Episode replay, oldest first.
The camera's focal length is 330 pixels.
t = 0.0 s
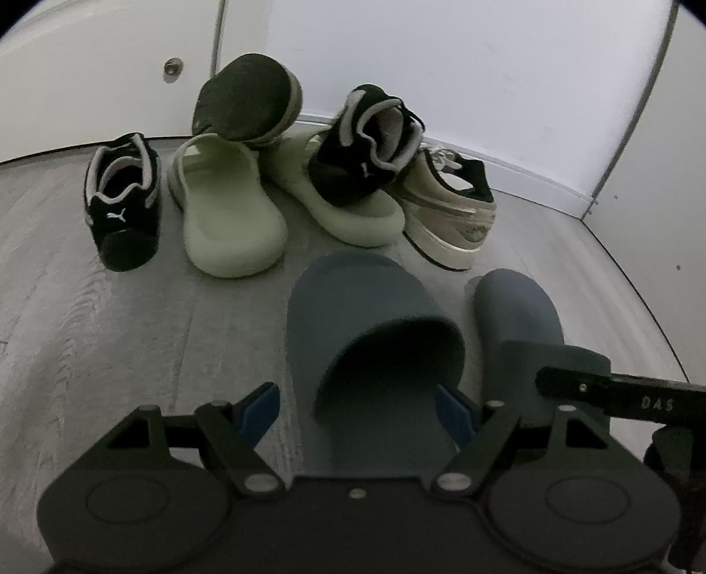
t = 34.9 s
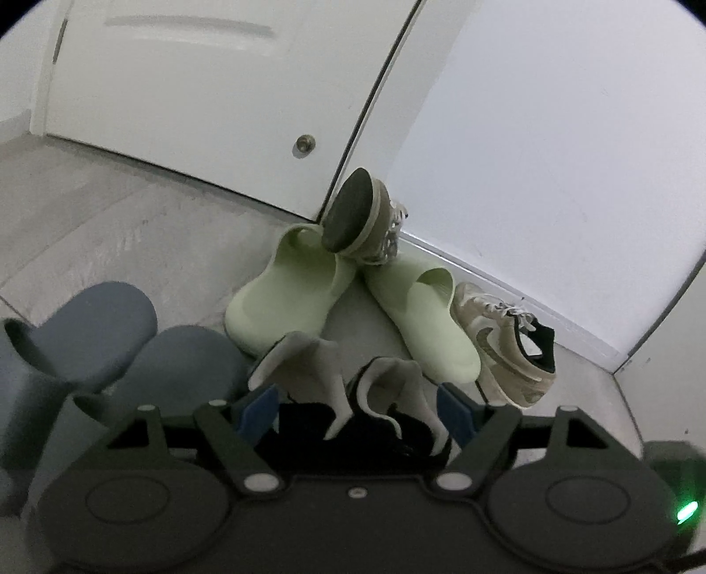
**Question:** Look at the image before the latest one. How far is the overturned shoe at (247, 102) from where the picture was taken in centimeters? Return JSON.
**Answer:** {"result_cm": 24.1}

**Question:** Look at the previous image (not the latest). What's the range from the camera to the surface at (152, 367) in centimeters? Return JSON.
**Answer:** {"result_cm": 19.9}

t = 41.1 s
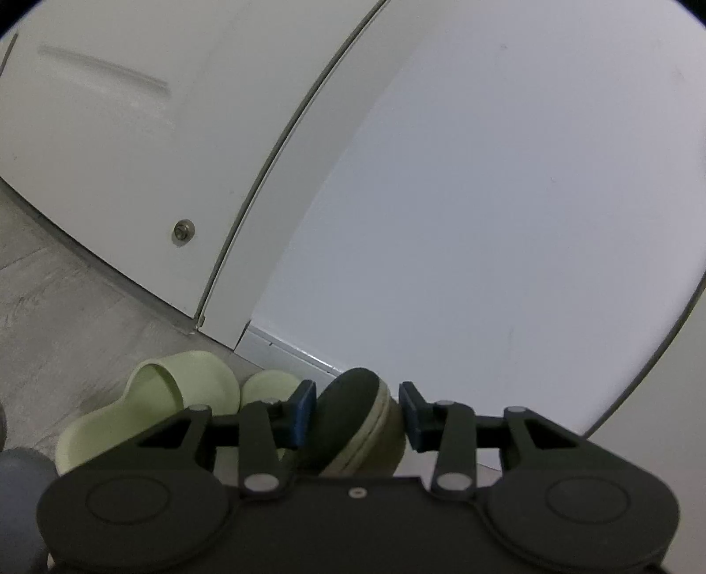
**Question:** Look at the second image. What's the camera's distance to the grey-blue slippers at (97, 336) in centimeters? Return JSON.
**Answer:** {"result_cm": 22.4}

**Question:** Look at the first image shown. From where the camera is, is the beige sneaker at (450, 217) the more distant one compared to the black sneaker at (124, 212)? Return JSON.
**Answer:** {"result": true}

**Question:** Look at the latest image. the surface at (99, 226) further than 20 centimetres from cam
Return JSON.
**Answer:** {"result": true}

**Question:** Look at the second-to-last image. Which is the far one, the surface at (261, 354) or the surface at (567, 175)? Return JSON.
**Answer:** {"result": "surface at (567, 175)"}

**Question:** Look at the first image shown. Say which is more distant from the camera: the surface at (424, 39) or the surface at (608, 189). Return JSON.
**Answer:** {"result": "surface at (608, 189)"}

